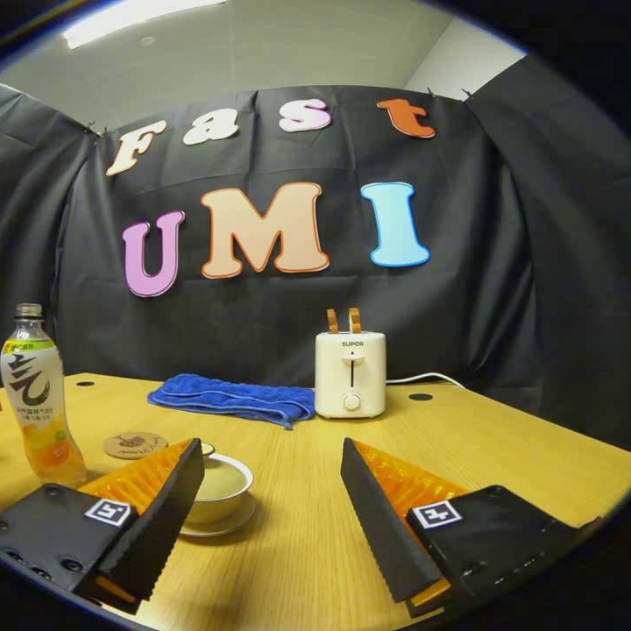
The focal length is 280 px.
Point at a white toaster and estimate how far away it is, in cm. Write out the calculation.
Position in the image: (350, 374)
Opposite edges: (315, 375), (386, 375)
Span in the image = 386 - 315 = 71 px
True span ≈ 11.6 cm
Depth = focal length · true span / span in the image = 280 · 11.6 / 71 = 45.7 cm
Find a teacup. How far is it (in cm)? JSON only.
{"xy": [224, 484], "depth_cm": 17.6}
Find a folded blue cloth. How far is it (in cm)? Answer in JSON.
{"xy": [229, 399], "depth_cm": 49.1}
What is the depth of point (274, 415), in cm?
43.6
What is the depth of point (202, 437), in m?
0.366
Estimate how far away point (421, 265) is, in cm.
68.2
